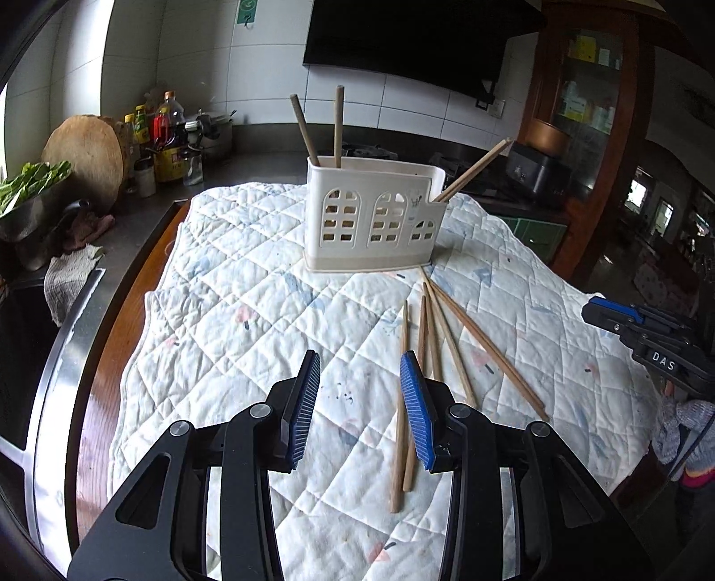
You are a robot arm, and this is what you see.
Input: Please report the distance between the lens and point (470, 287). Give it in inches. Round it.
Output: 16
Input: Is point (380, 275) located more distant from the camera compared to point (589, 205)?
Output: No
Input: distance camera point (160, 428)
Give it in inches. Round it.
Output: 7
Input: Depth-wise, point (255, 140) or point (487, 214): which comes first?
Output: point (487, 214)
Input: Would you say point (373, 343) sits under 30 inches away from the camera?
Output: Yes
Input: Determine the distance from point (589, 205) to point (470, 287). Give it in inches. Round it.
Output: 44
